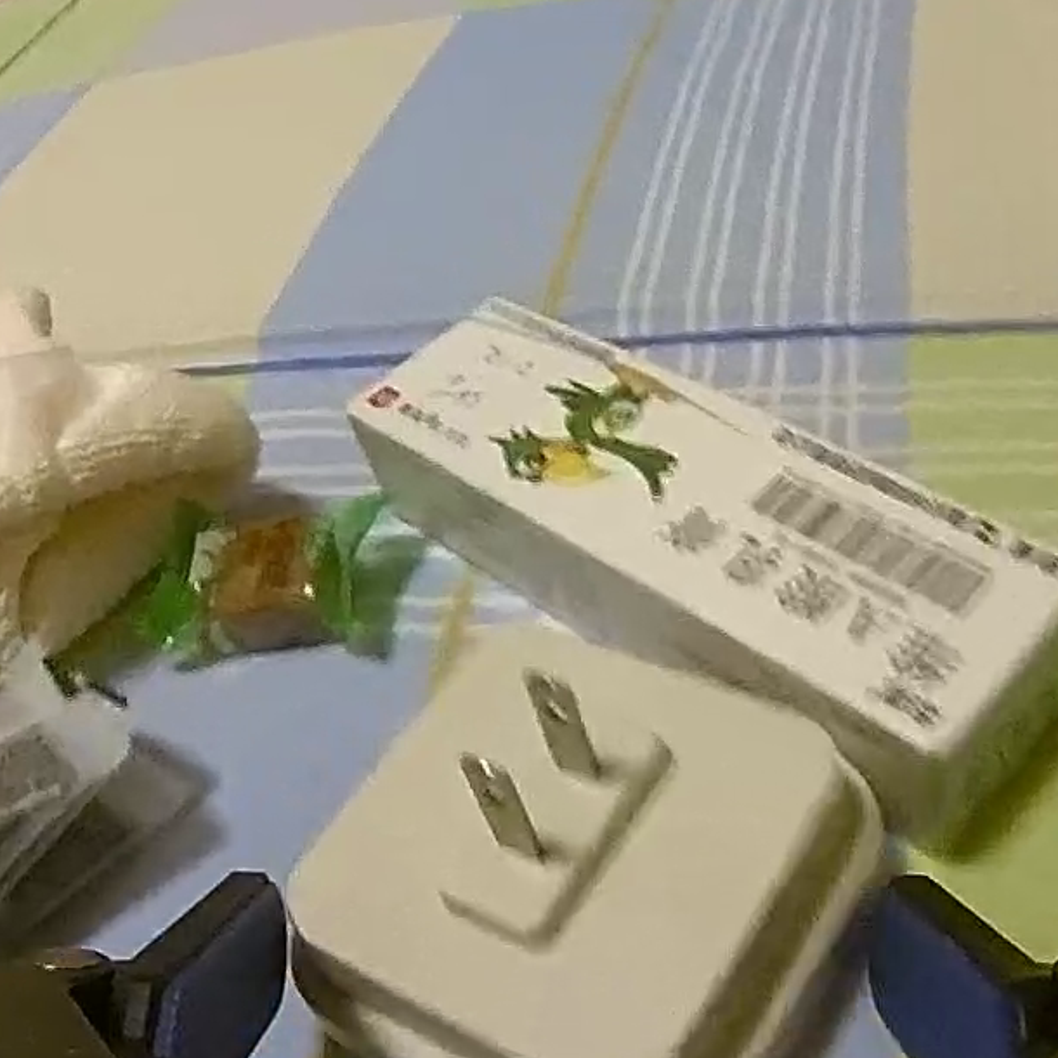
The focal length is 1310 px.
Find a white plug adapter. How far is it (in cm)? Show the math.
Location: (581, 916)
Endpoints: (368, 775), (812, 1010)
Size in the image = √((812 − 368)² + (1010 − 775)²) = 502 px
Real size ≈ 6.0 cm
Depth = focal length × real size / size in the image = 1310 × 6.0 / 502 = 15.7 cm
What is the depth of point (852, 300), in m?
0.256
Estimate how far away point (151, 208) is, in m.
0.351
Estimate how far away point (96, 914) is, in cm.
18.4
